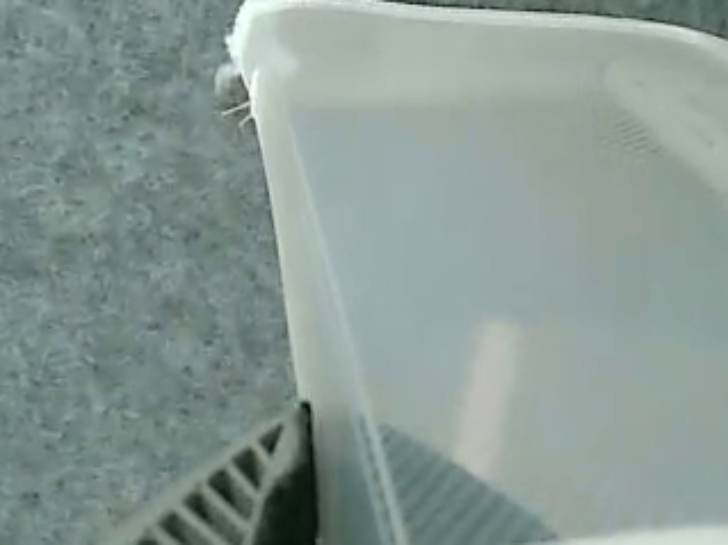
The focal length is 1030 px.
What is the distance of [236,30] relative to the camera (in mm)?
273

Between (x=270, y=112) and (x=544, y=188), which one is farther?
(x=270, y=112)

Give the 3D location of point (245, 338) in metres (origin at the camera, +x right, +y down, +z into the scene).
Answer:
(-0.031, 0.017, 0.268)

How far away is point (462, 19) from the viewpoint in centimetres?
24.2

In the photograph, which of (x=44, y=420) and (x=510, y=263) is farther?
(x=44, y=420)

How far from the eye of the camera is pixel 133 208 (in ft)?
0.88

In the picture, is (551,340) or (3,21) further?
(3,21)

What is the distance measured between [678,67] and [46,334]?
0.543ft

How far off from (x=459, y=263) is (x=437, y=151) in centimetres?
2.2

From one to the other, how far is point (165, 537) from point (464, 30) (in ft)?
0.56

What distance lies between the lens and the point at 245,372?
0.877 feet

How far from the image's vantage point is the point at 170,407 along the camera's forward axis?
26.6 centimetres

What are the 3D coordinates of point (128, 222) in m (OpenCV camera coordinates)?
(-0.060, -0.013, 0.269)

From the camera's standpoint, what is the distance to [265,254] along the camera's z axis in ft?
0.88

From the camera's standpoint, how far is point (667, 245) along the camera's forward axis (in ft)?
0.65

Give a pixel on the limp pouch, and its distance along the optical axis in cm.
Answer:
(615, 277), 19.5 cm

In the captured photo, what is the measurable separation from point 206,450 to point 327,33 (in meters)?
0.11

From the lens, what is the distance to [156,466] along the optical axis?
10.41 inches
